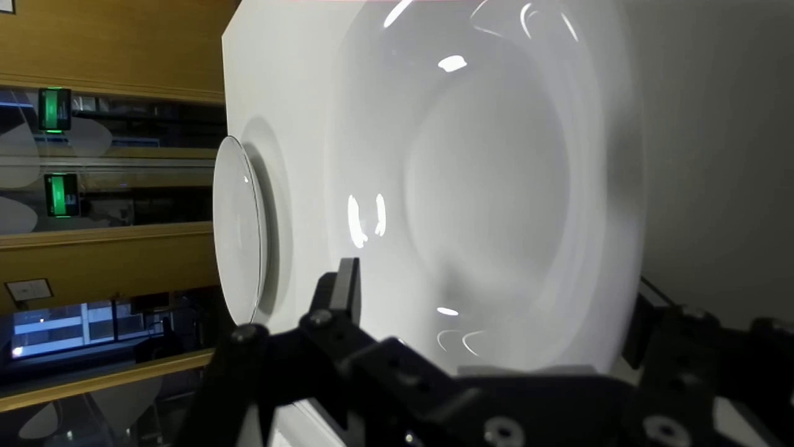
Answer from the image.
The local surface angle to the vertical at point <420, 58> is 53°.
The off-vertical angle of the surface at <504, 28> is 64°.
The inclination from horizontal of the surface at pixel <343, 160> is 33°.
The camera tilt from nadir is 56°.
